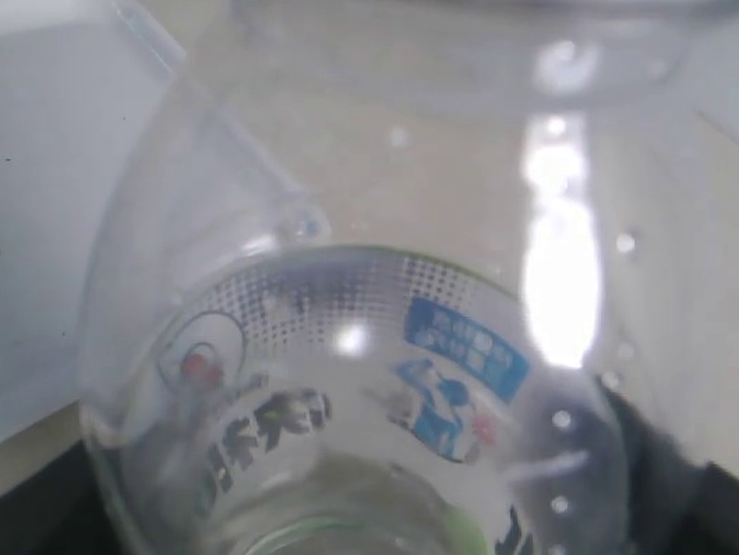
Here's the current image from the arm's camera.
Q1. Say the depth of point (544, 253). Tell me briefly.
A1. Around 33.3 centimetres.

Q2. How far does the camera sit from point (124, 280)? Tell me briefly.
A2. 25.8 centimetres or so.

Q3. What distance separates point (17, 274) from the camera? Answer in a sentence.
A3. The depth is 24.8 centimetres.

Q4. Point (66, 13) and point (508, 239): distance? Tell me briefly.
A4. 24.1 centimetres

